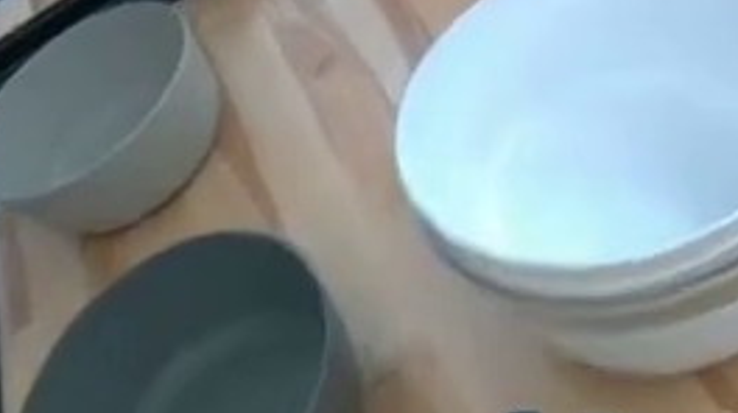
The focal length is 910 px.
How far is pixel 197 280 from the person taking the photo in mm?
453

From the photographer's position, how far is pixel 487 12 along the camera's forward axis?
0.35 meters

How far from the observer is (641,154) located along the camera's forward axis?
13.42 inches

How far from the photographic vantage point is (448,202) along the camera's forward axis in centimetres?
33.5

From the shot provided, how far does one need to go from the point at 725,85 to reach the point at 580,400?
13.6cm

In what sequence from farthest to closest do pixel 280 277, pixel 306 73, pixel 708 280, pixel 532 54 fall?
pixel 306 73, pixel 280 277, pixel 532 54, pixel 708 280

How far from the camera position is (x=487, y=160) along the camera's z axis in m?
0.35

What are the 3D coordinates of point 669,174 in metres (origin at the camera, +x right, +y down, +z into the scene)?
(0.113, -0.012, 0.334)

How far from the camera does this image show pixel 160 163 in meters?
0.55

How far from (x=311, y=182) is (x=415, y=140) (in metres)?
0.20

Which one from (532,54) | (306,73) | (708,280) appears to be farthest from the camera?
(306,73)

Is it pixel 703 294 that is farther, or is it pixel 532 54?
pixel 532 54

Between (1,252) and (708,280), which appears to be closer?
(708,280)

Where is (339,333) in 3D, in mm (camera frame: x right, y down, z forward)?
(-11, 53, 382)

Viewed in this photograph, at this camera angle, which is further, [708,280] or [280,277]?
[280,277]

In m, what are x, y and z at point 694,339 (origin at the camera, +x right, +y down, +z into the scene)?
(0.113, 0.046, 0.302)

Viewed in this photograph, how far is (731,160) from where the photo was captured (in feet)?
1.04

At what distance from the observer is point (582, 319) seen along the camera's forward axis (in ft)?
0.99

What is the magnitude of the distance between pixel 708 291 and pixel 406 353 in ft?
0.56

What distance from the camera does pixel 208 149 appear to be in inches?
23.09

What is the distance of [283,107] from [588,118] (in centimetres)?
26.8

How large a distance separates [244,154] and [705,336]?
0.34 metres

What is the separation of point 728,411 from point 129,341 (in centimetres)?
28.4
